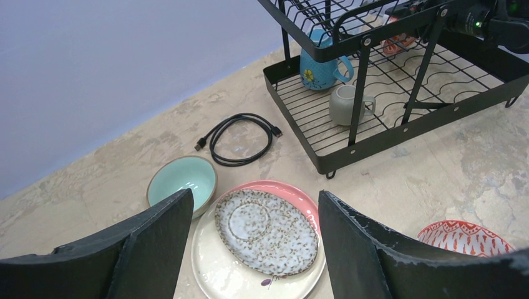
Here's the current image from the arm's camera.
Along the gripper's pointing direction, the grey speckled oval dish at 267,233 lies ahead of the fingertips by 99 mm.
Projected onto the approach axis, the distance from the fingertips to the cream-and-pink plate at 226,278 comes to 39 mm.
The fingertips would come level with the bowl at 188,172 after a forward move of 206 mm.
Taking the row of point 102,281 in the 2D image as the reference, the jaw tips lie above it.
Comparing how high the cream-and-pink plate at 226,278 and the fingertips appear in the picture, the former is lower.
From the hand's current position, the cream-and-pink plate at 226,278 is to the left.
